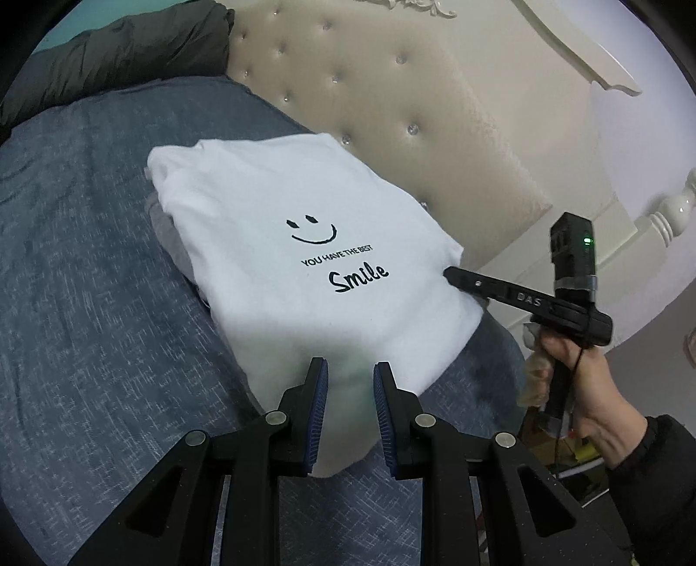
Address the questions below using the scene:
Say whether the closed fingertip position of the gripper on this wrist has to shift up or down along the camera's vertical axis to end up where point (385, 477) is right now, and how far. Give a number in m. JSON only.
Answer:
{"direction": "down", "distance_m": 0.129}

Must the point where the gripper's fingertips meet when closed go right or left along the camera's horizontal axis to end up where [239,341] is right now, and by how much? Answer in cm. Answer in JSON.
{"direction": "left", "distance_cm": 5.1}

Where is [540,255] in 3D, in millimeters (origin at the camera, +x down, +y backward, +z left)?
(-66, -357, -318)

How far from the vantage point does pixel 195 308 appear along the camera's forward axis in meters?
0.215

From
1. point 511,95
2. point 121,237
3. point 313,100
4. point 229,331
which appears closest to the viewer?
point 229,331

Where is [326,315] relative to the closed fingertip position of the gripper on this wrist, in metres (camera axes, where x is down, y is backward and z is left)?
(-0.025, -0.007, 0.010)

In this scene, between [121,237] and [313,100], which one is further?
[313,100]

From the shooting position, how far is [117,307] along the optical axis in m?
0.179

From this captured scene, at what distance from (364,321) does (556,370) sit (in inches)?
7.59

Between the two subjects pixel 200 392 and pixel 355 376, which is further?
pixel 200 392

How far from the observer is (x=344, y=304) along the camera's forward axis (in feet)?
0.484

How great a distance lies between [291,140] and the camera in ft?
0.865

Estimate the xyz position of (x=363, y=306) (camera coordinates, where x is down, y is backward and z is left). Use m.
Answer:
(0.006, -0.153, -0.009)

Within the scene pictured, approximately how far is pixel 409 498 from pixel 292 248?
0.241 metres

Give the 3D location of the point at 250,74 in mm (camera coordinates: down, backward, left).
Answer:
(-563, -476, 248)

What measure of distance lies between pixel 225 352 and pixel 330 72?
0.517 meters

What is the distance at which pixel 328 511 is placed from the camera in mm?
166

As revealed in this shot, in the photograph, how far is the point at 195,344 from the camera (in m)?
0.200

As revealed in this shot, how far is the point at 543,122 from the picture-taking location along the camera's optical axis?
256mm

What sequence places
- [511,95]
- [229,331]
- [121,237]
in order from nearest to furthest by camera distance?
[229,331], [121,237], [511,95]

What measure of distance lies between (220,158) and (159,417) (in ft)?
0.762

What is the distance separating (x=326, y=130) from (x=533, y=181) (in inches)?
15.33

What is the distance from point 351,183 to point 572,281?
0.730 ft

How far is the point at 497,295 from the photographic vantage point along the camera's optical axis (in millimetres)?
194

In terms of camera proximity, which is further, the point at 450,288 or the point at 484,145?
the point at 484,145

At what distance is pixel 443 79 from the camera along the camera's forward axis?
0.985 feet

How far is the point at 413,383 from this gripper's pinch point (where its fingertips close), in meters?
0.041
